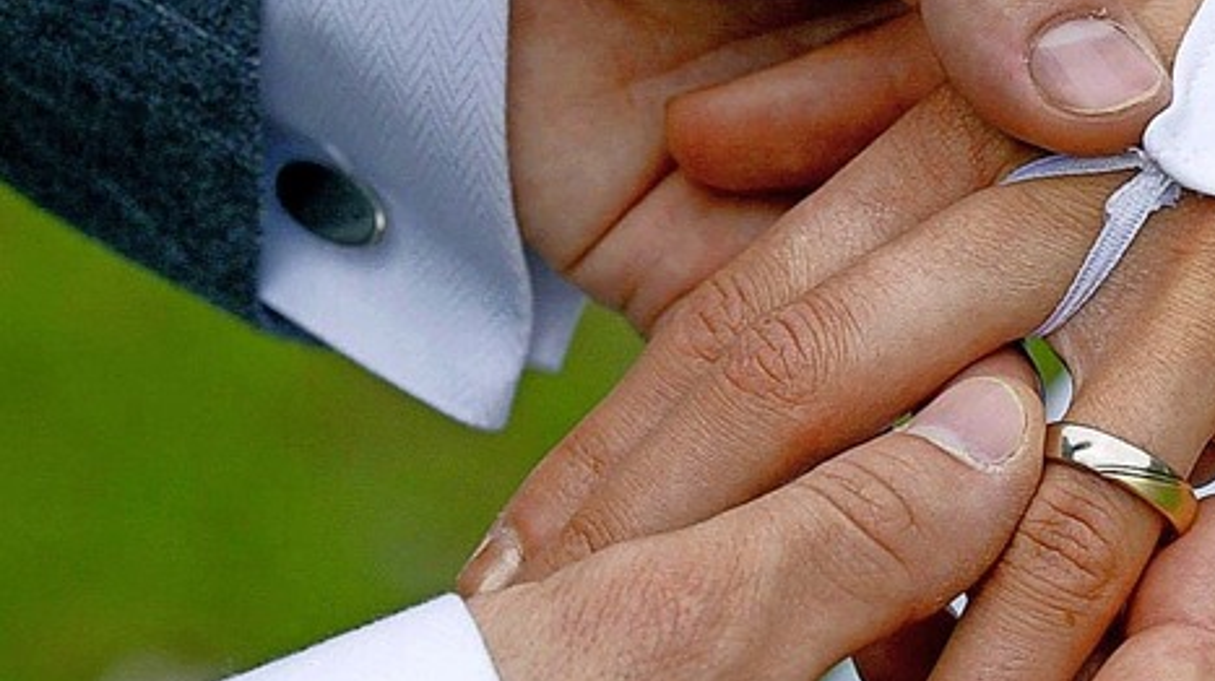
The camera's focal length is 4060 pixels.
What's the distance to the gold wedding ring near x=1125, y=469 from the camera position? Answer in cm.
47.6 centimeters.
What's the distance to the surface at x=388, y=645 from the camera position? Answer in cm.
42.5 centimeters.
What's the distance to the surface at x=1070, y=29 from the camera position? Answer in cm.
48.6 centimeters.
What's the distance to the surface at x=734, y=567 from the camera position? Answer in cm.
43.6 centimeters.
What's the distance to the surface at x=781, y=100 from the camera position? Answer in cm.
53.5 centimeters.
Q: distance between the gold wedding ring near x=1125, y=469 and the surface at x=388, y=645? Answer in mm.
97 millimeters.
